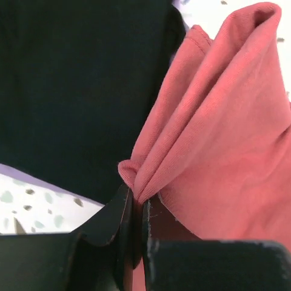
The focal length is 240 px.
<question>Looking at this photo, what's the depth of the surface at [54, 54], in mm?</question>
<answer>253 mm.</answer>
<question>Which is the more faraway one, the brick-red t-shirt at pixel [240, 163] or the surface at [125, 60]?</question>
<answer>The surface at [125, 60] is further away.</answer>
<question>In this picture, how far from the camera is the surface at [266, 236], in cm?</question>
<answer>Roughly 17.5 cm from the viewpoint.</answer>
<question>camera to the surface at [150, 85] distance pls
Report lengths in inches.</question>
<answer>Maybe 8.4 in.</answer>
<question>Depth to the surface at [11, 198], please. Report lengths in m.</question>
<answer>Its depth is about 0.315 m.</answer>
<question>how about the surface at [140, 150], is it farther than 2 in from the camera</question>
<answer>Yes.</answer>
